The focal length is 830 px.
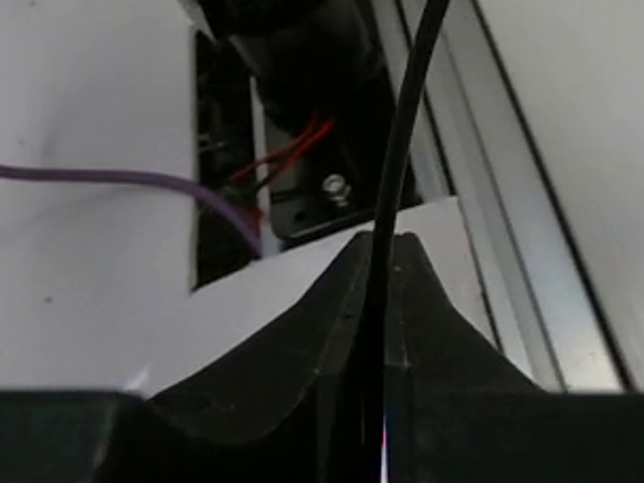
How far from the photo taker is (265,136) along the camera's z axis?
428mm

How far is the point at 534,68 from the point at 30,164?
0.29 metres

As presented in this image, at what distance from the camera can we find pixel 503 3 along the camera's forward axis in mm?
429

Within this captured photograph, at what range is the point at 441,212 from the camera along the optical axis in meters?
0.36

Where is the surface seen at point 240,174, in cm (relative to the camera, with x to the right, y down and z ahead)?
(-4.0, -3.4, 42.4)

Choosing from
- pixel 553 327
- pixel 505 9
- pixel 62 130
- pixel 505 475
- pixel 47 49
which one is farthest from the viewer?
pixel 47 49

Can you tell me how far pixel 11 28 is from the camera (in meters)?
0.61

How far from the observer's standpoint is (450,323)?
0.10 meters

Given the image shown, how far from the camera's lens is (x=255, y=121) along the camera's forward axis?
442 millimetres

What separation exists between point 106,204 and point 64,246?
0.03 meters

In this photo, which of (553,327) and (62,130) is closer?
(553,327)

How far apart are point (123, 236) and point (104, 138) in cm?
8.2

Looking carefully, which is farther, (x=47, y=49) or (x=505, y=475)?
(x=47, y=49)

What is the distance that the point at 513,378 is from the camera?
0.08 m

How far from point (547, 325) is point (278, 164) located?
0.532 feet

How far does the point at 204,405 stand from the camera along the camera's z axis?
77mm

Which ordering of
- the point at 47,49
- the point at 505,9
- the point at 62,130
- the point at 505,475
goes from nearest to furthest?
1. the point at 505,475
2. the point at 505,9
3. the point at 62,130
4. the point at 47,49

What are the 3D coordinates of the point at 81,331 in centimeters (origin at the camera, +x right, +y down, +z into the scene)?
(-10.9, 4.0, 40.4)

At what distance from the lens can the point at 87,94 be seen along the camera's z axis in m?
0.52

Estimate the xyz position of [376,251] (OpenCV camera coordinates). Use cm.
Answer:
(0.9, 0.1, 13.3)

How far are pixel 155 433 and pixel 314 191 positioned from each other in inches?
14.09

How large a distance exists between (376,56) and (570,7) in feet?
0.34
